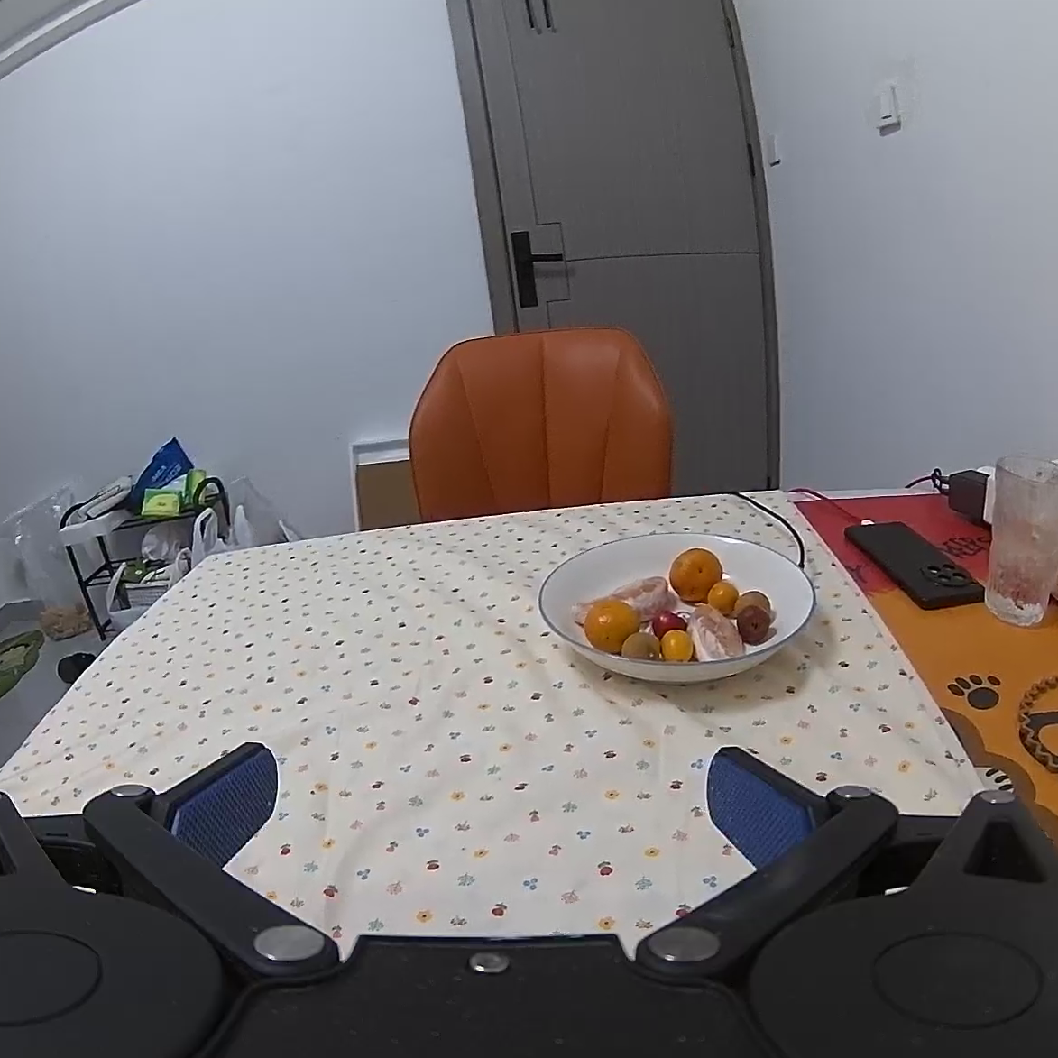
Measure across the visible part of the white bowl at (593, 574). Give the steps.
Physical span ≈ 20.3 cm
Opposite edges: (540, 608), (813, 608)
Apparent span = 813 - 540 = 273 px
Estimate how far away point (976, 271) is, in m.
0.817
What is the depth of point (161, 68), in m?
1.558
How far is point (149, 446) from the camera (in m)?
2.183
